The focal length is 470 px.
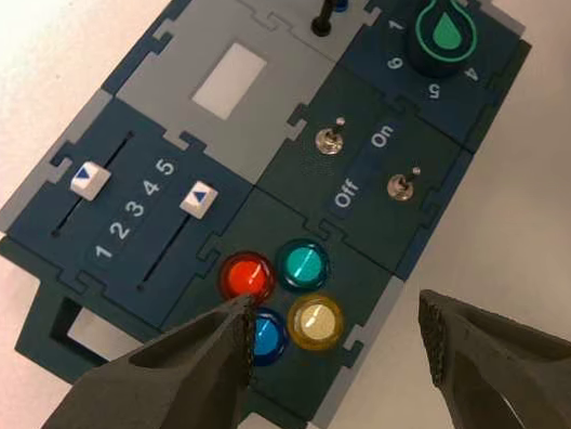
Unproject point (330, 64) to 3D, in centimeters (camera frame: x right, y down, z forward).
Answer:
(2.9, -9.6, 30.3)

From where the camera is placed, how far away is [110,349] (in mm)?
321

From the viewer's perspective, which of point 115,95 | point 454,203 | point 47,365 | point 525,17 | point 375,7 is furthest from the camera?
point 525,17

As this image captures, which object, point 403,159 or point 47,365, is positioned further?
point 403,159

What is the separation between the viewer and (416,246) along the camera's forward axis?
28.6 centimetres

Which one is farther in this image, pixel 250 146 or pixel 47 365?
pixel 250 146

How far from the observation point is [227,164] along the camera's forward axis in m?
0.28

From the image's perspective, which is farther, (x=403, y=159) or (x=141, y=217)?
(x=403, y=159)

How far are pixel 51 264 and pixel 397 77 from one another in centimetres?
23.7

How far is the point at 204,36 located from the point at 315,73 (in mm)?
72

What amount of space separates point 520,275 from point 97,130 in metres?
0.34

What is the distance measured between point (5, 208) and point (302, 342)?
0.585 feet

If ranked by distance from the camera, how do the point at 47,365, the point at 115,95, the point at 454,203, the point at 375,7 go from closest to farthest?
the point at 47,365 < the point at 115,95 < the point at 375,7 < the point at 454,203

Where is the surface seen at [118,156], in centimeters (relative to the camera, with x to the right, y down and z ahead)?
(-9.5, -3.3, 27.5)

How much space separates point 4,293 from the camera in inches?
12.99

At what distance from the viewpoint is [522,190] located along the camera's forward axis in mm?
398

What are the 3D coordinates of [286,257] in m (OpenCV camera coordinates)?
(0.001, 0.024, 0.267)

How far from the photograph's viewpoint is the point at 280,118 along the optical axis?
291 millimetres

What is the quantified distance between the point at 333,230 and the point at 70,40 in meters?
0.26

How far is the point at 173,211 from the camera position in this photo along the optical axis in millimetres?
271

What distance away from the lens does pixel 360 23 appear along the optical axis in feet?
1.02

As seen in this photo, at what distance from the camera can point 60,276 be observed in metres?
0.26

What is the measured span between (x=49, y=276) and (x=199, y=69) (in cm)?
14.7
